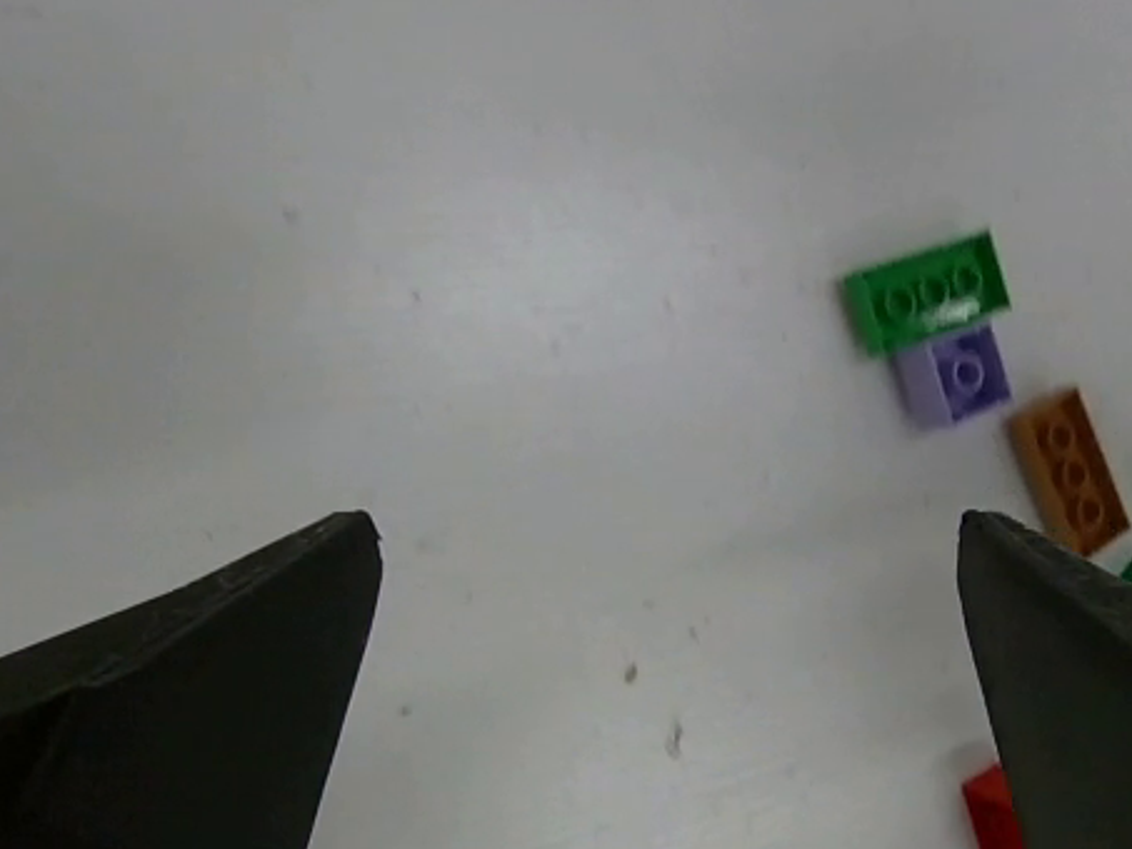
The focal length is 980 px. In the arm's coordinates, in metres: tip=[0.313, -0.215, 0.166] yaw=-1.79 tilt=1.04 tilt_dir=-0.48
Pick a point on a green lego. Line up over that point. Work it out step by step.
Green lego: at (918, 298)
Spot straight below the gripper: (467, 524)
Error right in the image ≈ 0.159 m
Error up in the image ≈ 0.081 m
Image right, in the arm's axes = (cos(yaw), sin(yaw)) = (cos(-1.79), sin(-1.79)) = (-0.217, -0.976)
Image up, in the arm's axes = (-sin(yaw), cos(yaw)) = (0.976, -0.217)
Move = error right × image right + error up × image up = 0.159 × (-0.217, -0.976) + 0.081 × (0.976, -0.217) = (0.045, -0.173) m
Target = tip + move = (0.313, -0.215) + (0.045, -0.173) = (0.358, -0.388) m
Distance to move = √(0.045² + (-0.173)²) = 0.179 m
Already lined up (within 0.02 m)? 0.179 ≥ 0.02, so no
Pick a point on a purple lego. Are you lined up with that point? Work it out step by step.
Purple lego: at (950, 375)
Spot straight below the gripper: (467, 524)
Error right in the image ≈ 0.165 m
Error up in the image ≈ 0.051 m
Image right, in the arm's axes = (cos(yaw), sin(yaw)) = (cos(-1.79), sin(-1.79)) = (-0.217, -0.976)
Image up, in the arm's axes = (-sin(yaw), cos(yaw)) = (0.976, -0.217)
Move = error right × image right + error up × image up = 0.165 × (-0.217, -0.976) + 0.051 × (0.976, -0.217) = (0.014, -0.172) m
Target = tip + move = (0.313, -0.215) + (0.014, -0.172) = (0.327, -0.387) m
Distance to move = √(0.014² + (-0.172)²) = 0.173 m
Lined up (within 0.02 m)? 0.173 ≥ 0.02, so no
